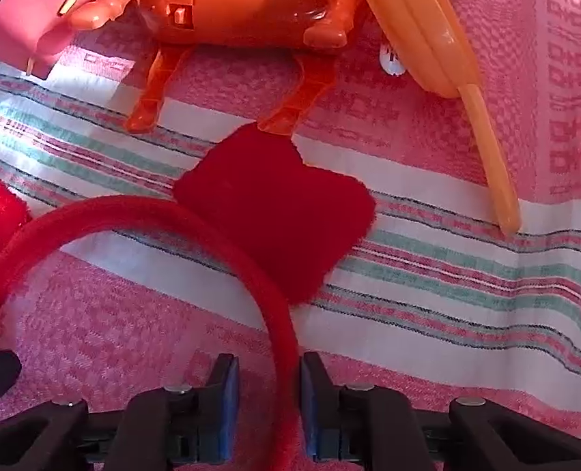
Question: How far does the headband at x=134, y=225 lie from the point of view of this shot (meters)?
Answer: About 0.188 m

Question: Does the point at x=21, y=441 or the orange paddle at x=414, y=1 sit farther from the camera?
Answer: The orange paddle at x=414, y=1

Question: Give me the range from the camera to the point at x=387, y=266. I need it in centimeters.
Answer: About 18.1 cm

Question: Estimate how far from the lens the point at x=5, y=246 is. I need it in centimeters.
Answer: About 17.2 cm

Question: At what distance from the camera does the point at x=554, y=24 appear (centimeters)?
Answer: About 23.4 cm

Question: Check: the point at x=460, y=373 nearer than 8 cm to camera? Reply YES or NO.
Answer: NO

